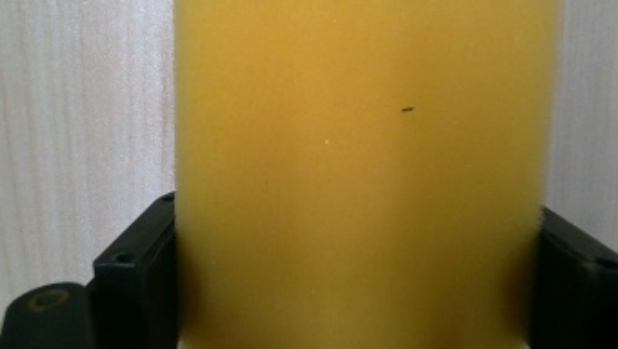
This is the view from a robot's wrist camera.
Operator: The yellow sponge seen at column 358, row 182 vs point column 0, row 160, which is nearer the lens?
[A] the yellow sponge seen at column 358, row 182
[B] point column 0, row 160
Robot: [A] the yellow sponge seen at column 358, row 182
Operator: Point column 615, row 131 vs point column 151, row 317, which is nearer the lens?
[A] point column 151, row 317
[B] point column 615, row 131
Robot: [A] point column 151, row 317
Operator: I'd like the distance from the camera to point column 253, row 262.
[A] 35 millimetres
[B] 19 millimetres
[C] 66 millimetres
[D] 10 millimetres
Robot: [C] 66 millimetres
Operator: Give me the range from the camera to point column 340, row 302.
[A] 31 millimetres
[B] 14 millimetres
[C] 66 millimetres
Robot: [C] 66 millimetres
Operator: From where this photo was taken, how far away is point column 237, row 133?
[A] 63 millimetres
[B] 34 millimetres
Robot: [A] 63 millimetres
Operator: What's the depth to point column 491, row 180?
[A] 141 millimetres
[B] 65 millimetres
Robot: [B] 65 millimetres
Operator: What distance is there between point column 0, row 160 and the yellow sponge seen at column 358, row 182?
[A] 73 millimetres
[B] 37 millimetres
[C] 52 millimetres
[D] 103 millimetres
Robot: [D] 103 millimetres
